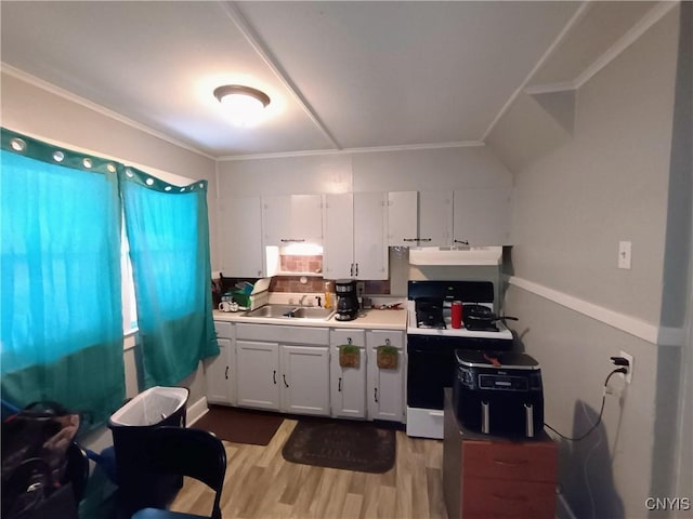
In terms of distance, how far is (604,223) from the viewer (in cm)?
134

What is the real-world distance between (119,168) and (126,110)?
1.28 ft

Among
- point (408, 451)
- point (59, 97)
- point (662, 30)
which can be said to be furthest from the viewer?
point (408, 451)

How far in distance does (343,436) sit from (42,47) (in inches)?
118

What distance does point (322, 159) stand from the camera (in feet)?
9.58

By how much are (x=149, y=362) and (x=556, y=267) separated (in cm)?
285

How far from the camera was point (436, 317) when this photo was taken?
100 inches

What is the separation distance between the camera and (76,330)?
64.7 inches

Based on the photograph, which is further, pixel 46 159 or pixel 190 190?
pixel 190 190

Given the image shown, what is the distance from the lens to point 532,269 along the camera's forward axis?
7.07ft

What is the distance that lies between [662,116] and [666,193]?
0.28m

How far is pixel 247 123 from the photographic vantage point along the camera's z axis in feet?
7.03

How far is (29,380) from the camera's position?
1434mm

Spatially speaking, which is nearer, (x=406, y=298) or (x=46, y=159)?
(x=46, y=159)

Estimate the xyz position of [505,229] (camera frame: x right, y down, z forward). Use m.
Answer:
(1.41, -0.26, 2.58)

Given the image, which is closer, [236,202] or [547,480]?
[547,480]

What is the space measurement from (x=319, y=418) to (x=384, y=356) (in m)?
0.88

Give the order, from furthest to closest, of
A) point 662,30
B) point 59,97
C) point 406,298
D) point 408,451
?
point 406,298
point 408,451
point 59,97
point 662,30

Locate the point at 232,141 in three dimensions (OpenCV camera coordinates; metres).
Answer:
(-1.01, -1.05, 2.58)

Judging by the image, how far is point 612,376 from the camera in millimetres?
1302

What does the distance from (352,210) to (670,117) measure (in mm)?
2091

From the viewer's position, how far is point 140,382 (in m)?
2.13

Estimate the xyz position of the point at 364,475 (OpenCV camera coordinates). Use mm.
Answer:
(124, 1502, 2020)
